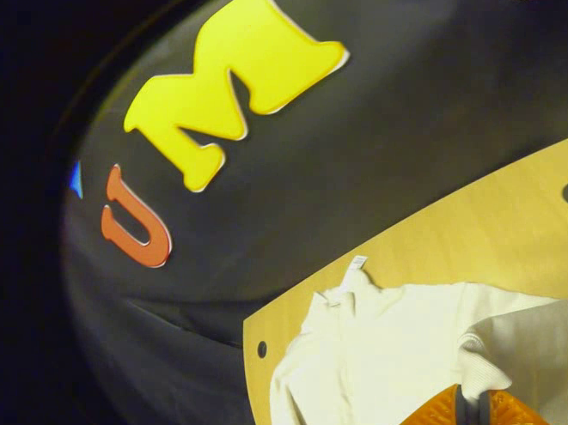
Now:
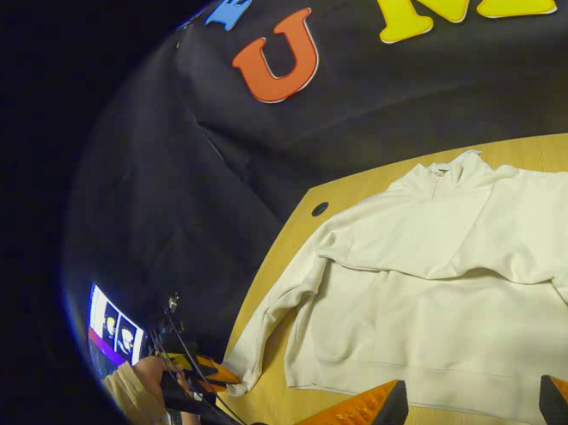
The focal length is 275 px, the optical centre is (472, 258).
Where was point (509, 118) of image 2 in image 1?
[375, 208]
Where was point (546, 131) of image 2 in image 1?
[422, 202]
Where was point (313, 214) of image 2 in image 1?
[259, 355]
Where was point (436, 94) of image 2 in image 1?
[286, 216]
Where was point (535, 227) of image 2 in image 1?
[439, 370]
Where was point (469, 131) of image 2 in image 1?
[343, 234]
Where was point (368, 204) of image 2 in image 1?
[295, 348]
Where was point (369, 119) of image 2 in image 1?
[247, 258]
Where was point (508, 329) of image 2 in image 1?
out of view
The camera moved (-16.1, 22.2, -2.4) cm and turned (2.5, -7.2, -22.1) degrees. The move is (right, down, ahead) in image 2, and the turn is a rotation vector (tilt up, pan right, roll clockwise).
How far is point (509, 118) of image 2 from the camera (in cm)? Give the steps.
In image 1: (375, 208)
Lens distortion: too large to triangulate
Depth by eye ≈ 55.3 cm
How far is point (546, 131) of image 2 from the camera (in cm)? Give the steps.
In image 1: (422, 202)
Lens distortion: too large to triangulate
Depth by eye ≈ 57.7 cm
